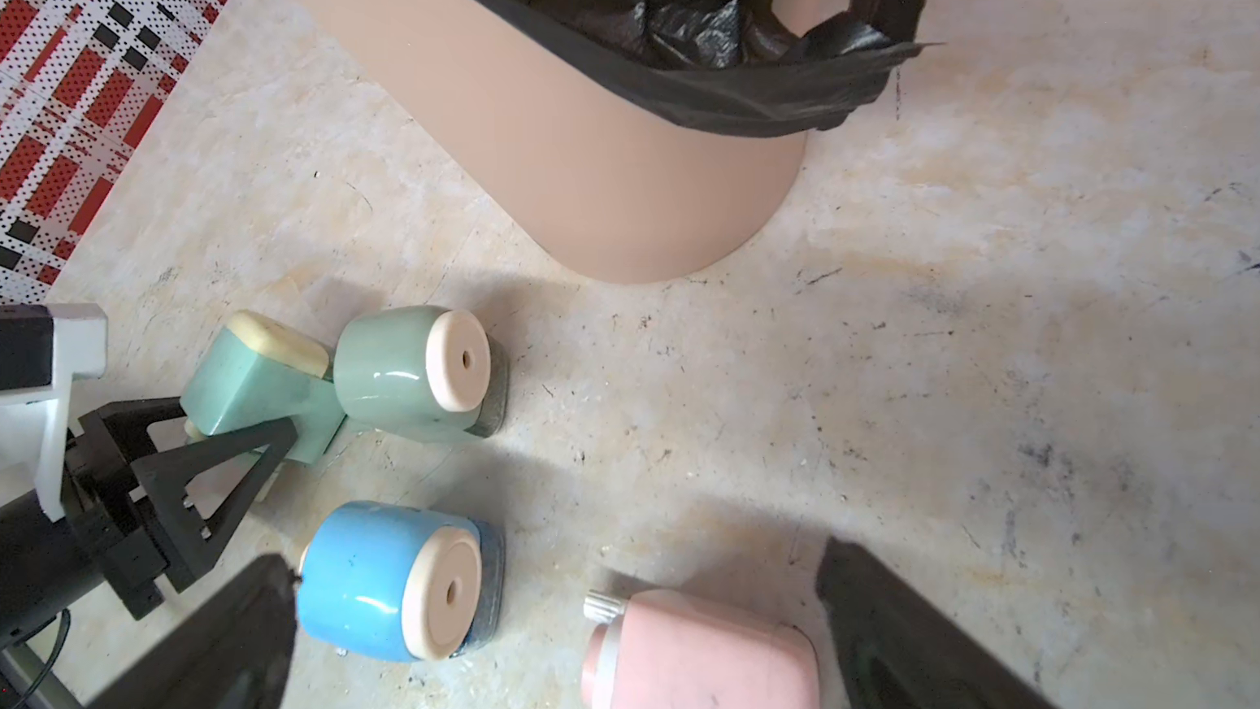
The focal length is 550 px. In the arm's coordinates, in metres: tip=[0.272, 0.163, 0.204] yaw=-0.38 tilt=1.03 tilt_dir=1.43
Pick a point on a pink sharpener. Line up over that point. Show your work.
Pink sharpener: at (703, 684)
Going straight down, the gripper lands at: (679, 609)
Offset right in the picture ~ 0.006 m
Offset up in the picture ~ -0.020 m
Picture right, in the arm's axes = (cos(yaw), sin(yaw)) = (cos(-0.38), sin(-0.38)) = (0.929, -0.371)
Picture up, in the arm's axes = (-sin(yaw), cos(yaw)) = (0.371, 0.929)
Move = offset right * picture right + offset up * picture up = 0.006 * (0.929, -0.371) + (-0.020) * (0.371, 0.929) = (-0.002, -0.021) m
New position = tip + move = (0.272, 0.163) + (-0.002, -0.021) = (0.270, 0.142) m
Length of the move = sqrt((-0.002)**2 + (-0.021)**2) = 0.021 m
Lined up before the move (within 0.02 m)? 0.021 >= 0.02, so no
